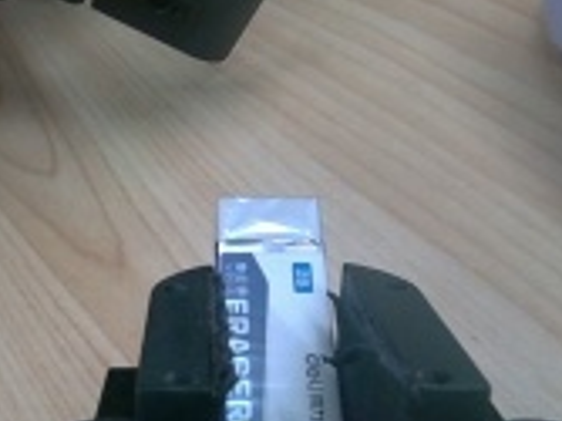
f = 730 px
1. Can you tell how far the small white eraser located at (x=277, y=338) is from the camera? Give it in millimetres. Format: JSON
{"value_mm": 90}
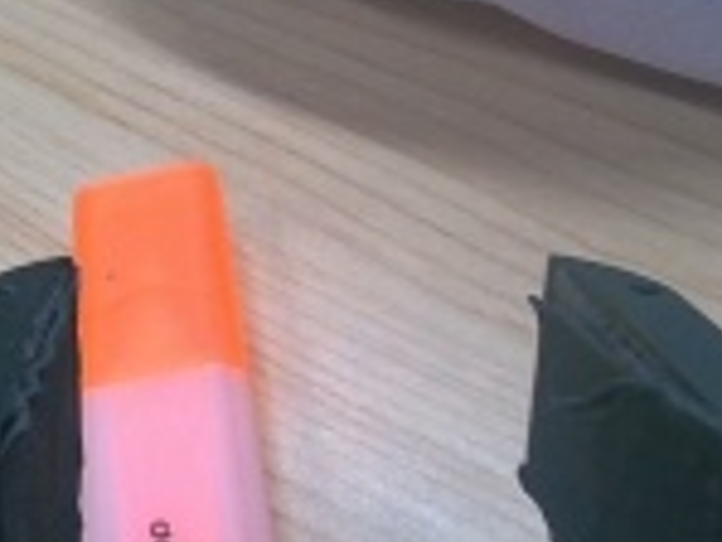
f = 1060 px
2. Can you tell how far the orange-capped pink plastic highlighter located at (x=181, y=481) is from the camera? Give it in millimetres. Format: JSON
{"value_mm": 127}
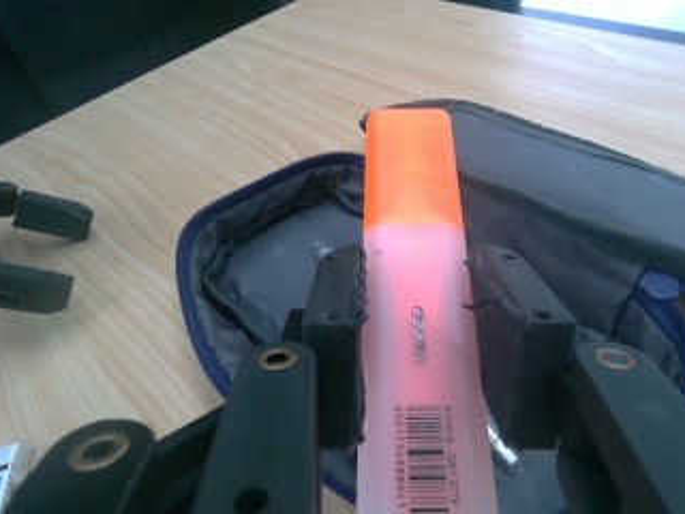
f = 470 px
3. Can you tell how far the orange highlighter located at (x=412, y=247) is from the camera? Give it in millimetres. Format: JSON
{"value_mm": 87}
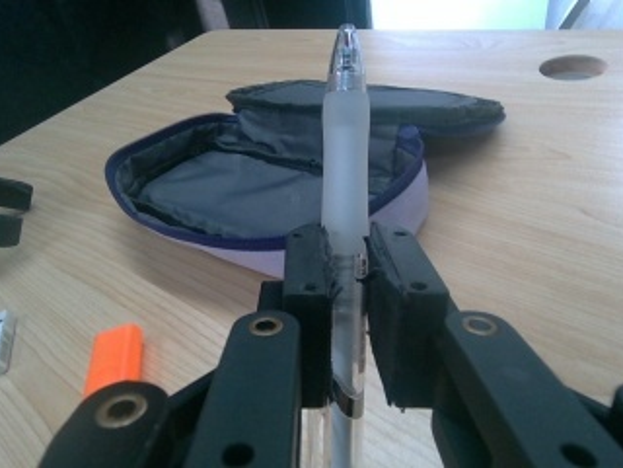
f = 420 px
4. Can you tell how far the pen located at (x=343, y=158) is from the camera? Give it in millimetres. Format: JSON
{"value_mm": 96}
